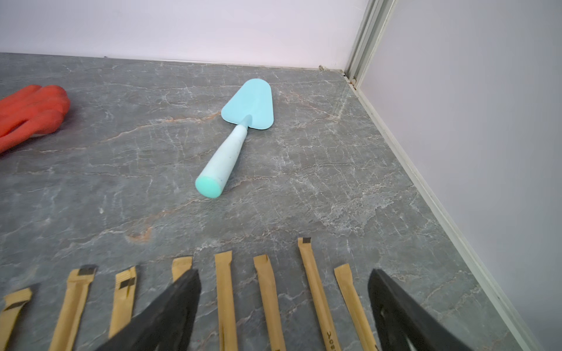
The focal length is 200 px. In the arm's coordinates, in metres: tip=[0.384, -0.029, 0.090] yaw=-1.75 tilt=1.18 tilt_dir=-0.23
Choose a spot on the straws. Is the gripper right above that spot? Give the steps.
Straws: at (226, 285)
Spot straight below the gripper: (272, 309)
Offset right in the image: about -0.038 m
Offset up in the image: about 0.014 m
Image right, in the arm's axes = (cos(yaw), sin(yaw)) = (cos(-1.75), sin(-1.75)) = (-0.178, -0.984)
Image up, in the arm's axes = (-sin(yaw), cos(yaw)) = (0.984, -0.178)
Move = offset right * image right + offset up * image up = -0.038 * (-0.178, -0.984) + 0.014 * (0.984, -0.178) = (0.021, 0.035) m
Target = tip + move = (0.384, -0.029) + (0.021, 0.035) = (0.405, 0.006) m
Length of the move = sqrt(0.021^2 + 0.035^2) = 0.041 m
Lined up (within 0.02 m)? 0.041 >= 0.02, so no
